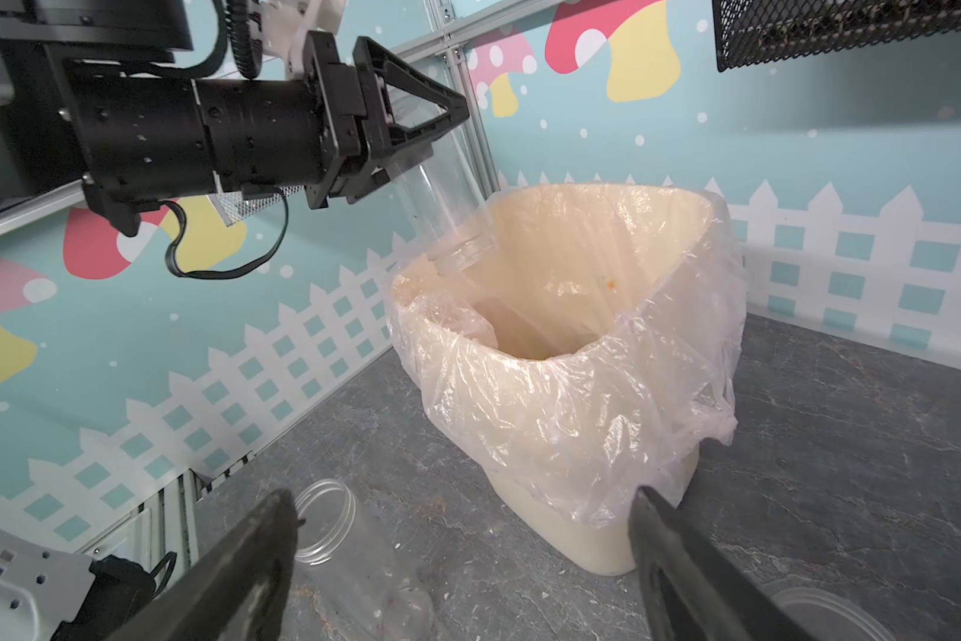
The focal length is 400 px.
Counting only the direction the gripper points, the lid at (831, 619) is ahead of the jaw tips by 5.6 cm.
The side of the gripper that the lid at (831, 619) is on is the right.
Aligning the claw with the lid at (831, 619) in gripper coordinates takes 19.4 cm right and 15.1 cm down.
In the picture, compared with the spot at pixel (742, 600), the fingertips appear higher.
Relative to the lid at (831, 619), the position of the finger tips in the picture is higher.
